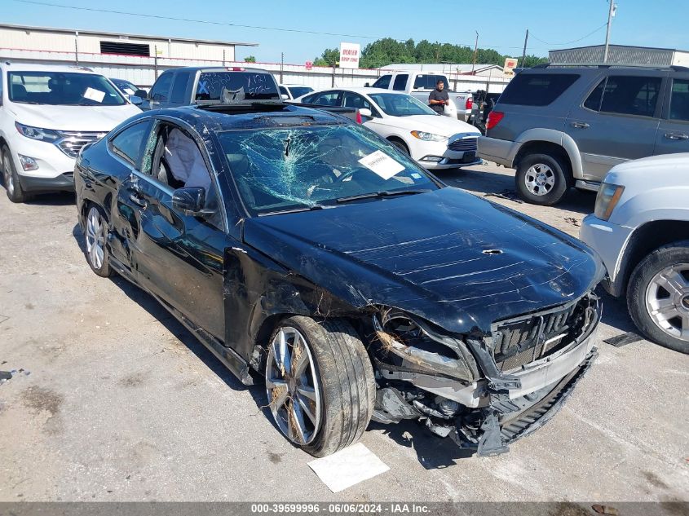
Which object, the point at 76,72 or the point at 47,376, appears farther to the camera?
the point at 76,72

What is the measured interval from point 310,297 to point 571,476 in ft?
5.42

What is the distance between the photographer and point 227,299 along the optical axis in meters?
3.38

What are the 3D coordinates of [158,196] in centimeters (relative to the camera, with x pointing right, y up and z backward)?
(-129, 43, -403)

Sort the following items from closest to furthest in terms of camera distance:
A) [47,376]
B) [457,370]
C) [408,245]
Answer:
[457,370] < [408,245] < [47,376]

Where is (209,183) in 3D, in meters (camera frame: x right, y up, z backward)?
(-0.85, 0.47, -3.65)

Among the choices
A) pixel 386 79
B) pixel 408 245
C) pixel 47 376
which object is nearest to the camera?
pixel 408 245

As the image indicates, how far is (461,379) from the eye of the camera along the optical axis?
2.57 meters

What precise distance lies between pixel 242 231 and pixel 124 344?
1.71 meters

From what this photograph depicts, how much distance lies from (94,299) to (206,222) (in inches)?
87.3

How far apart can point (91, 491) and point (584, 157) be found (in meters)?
7.84

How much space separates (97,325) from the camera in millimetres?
4660

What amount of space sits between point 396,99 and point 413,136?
1.63 meters

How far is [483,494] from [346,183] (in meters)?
2.08

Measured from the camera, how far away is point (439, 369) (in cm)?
259

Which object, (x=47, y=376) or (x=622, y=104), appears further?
(x=622, y=104)

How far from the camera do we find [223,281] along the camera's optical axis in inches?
133

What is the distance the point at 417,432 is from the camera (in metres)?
3.35

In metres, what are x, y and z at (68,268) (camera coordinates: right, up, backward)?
(-2.81, -0.11, -5.90)

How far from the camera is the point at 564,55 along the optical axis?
18.4 m

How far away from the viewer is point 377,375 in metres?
2.90

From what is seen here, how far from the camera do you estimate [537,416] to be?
9.71ft
